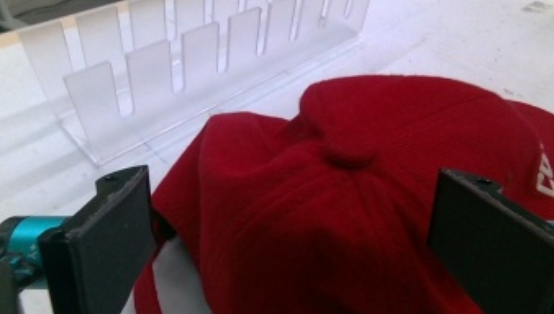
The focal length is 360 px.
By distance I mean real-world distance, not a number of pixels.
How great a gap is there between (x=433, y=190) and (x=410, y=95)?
44mm

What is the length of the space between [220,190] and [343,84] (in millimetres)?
73

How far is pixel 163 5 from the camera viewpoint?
0.266 m

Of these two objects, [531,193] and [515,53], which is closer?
[531,193]

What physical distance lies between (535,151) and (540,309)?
0.401 ft

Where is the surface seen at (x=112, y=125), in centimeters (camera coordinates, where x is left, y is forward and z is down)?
(10.3, 21.7, -2.0)

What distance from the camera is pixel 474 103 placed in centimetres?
14.3

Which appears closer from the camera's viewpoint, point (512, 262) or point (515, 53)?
point (512, 262)

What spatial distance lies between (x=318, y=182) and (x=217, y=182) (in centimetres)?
3.5

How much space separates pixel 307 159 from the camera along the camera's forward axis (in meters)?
0.111

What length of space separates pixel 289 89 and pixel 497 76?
0.680 feet

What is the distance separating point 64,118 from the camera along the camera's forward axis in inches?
9.94

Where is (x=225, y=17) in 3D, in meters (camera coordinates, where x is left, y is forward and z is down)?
(0.046, 0.316, -0.124)

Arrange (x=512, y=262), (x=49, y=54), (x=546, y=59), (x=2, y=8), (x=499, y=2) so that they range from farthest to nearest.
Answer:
(x=2, y=8) > (x=499, y=2) > (x=546, y=59) > (x=49, y=54) > (x=512, y=262)

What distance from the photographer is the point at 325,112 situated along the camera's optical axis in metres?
0.135

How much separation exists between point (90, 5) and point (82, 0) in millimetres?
78

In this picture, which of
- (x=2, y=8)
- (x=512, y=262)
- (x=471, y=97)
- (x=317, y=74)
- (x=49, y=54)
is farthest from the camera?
(x=2, y=8)

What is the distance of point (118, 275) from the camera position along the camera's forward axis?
0.242ft

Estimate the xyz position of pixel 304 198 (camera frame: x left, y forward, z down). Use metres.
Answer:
(-0.008, 0.104, 0.012)

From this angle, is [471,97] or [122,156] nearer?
[471,97]

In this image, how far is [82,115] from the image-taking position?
19.6 centimetres

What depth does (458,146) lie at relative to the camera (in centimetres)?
12.7

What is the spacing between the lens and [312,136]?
0.413 ft
